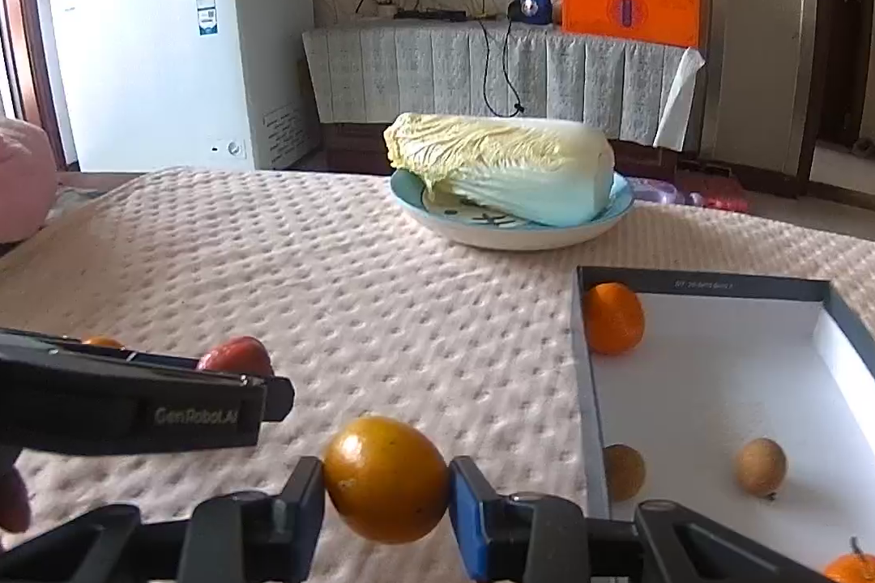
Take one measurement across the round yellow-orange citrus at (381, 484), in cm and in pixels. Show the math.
True span ≈ 2.7 cm
Edge pixels: (343, 522), (428, 438)
Apparent span = √((428 − 343)² + (522 − 438)²) = 120 px
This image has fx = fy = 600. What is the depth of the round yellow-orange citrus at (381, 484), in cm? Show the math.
Distance from the camera = focal length × true span / apparent span = 600 × 2.7 / 120 = 13.5 cm
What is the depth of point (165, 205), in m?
0.566
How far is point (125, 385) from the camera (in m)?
0.130
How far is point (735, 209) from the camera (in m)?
1.587
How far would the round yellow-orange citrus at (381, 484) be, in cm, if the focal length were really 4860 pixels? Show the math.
Distance from the camera = focal length × true span / apparent span = 4860 × 2.7 / 120 = 109.3 cm
